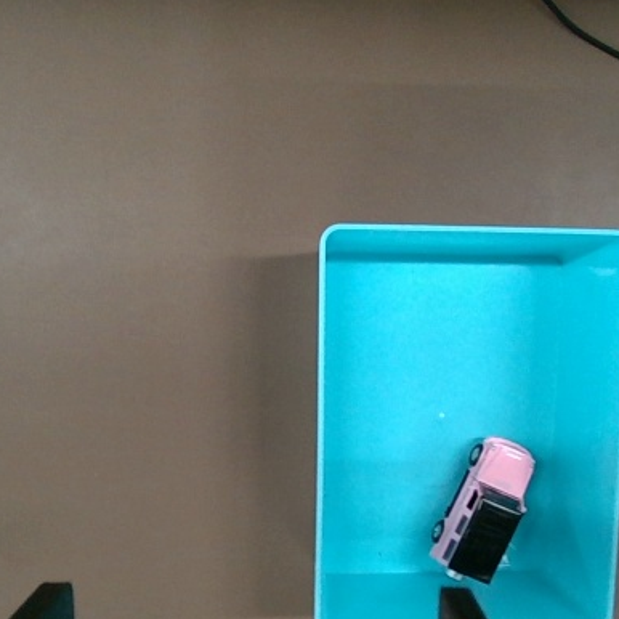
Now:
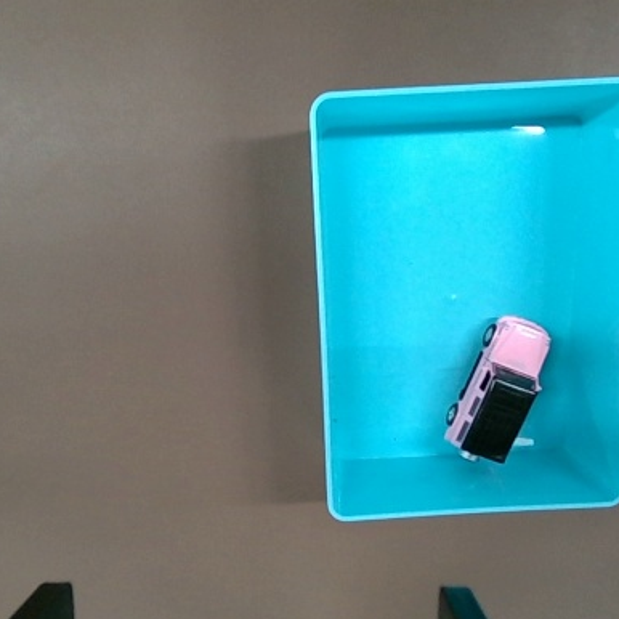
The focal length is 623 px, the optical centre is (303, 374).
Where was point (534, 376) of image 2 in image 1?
[519, 497]
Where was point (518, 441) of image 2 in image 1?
[503, 562]
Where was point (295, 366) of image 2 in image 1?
[286, 476]
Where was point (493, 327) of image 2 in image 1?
[479, 447]
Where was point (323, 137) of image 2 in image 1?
[328, 261]
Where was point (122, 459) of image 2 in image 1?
[101, 564]
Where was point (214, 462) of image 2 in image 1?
[196, 571]
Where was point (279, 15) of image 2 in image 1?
[291, 150]
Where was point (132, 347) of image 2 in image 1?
[123, 448]
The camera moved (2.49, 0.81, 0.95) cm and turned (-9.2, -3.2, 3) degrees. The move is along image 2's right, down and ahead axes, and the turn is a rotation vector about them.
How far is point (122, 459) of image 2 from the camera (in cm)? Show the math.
In image 1: (101, 564)
Lens distortion: small
With the camera's turn undone = (101, 564) rotated by (9.2, 3.2, -3) degrees = (152, 466)
Shift in x = 152 - 122 = 30 px
Pixels from centre = 152 - 303 = -151 px
Depth = (focal length * move right - pixels from centre * move ahead) / shift = (623 * 2.49 - (-151) * 0.95) / 30 = (1551.27 - (-143.45)) / 30 = 1694.72 / 30 = 56.5 cm
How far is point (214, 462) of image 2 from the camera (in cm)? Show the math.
In image 1: (196, 571)
Lens distortion: small
With the camera's turn undone = (196, 571) rotated by (9.2, 3.2, -3) degrees = (242, 469)
Shift in x = 242 - 214 = 28 px
Pixels from centre = 242 - 303 = -61 px
Depth = (focal length * move right - pixels from centre * move ahead) / shift = (623 * 2.49 - (-61) * 0.95) / 28 = (1551.27 - (-57.95)) / 28 = 1609.22 / 28 = 57.5 cm
